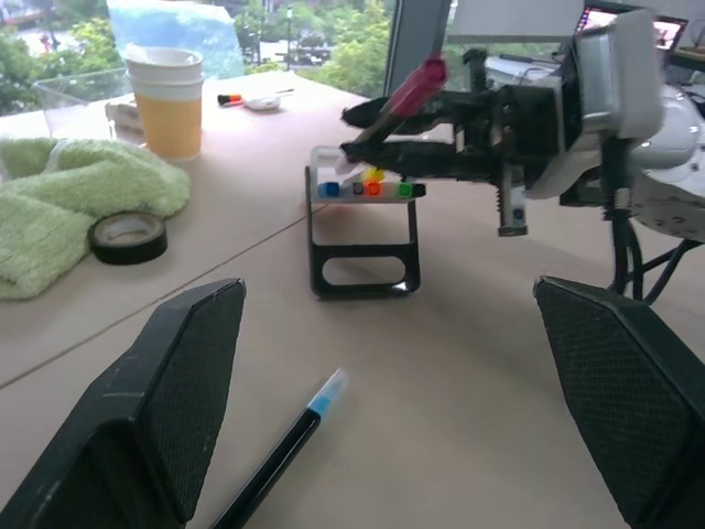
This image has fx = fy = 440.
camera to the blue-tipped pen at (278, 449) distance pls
About 20.0cm from the camera.
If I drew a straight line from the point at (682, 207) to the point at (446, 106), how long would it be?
Looks like 14.7cm.
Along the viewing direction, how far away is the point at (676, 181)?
Looks like 23.4cm.
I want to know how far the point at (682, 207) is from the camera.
24.6cm.
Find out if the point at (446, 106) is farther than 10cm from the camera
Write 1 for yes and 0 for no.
1
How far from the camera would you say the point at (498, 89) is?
22.9cm, roughly.
